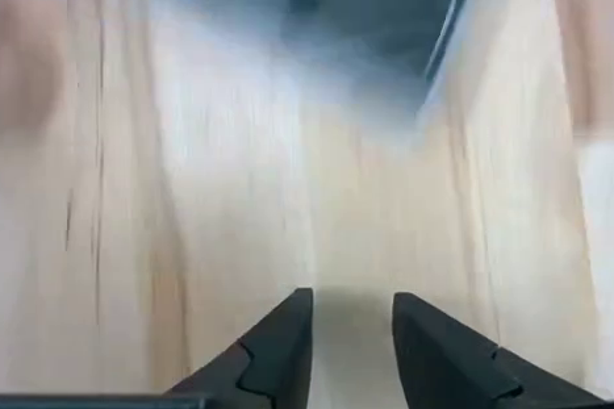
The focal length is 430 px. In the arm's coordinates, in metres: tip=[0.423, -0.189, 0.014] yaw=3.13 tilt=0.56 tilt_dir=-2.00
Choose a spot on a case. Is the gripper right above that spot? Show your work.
Case: pixel (405, 25)
Going straight down, the gripper lands at: (359, 314)
Offset right in the picture ≈ 0.012 m
Offset up in the picture ≈ 0.079 m
Picture right, in the arm's axes = (cos(yaw), sin(yaw)) = (cos(3.13), sin(3.13)) = (-1.000, 0.012)
Picture up, in the arm's axes = (-sin(yaw), cos(yaw)) = (-0.012, -1.000)
Move = offset right × picture right + offset up × picture up = 0.012 × (-1.000, 0.012) + 0.079 × (-0.012, -1.000) = (-0.013, -0.079) m
Target = tip + move = (0.423, -0.189) + (-0.013, -0.079) = (0.410, -0.268) m
Length of the move = √((-0.013)² + (-0.079)²) = 0.080 m
Lined up (within 0.02 m)? 0.080 ≥ 0.02, so no
